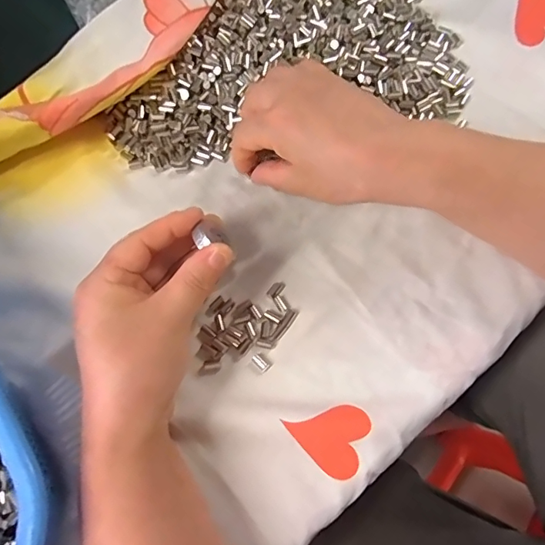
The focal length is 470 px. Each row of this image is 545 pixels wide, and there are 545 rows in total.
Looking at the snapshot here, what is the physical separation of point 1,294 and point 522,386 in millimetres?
458

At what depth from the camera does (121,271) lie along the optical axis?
24.7 cm

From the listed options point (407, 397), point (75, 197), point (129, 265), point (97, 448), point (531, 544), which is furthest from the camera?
point (531, 544)

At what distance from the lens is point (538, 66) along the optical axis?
36.0cm

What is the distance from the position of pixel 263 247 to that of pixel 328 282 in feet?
0.163

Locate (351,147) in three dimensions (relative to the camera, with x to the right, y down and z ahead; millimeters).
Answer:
(44, -70, 261)

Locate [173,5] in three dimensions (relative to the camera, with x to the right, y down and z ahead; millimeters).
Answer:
(-72, -196, 342)

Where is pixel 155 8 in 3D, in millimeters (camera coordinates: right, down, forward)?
(-87, -195, 346)

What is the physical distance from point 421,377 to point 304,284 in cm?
9.3

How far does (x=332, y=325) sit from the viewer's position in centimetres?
30.0

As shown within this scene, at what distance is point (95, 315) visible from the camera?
0.766ft

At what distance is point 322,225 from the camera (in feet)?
1.066

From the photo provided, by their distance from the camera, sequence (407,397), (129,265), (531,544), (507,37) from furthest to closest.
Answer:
(531,544)
(507,37)
(407,397)
(129,265)

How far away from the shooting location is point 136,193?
0.334 metres

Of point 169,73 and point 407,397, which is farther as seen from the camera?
point 169,73

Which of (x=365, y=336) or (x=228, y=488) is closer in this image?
(x=228, y=488)

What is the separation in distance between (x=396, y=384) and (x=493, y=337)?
0.069 metres

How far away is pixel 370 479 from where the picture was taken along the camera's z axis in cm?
27.3

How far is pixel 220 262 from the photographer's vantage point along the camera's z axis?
25.4cm

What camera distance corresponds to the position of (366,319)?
0.300m

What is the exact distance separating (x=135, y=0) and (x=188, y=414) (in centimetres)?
30.0

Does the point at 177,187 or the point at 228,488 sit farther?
the point at 177,187

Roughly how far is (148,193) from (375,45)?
0.204 m
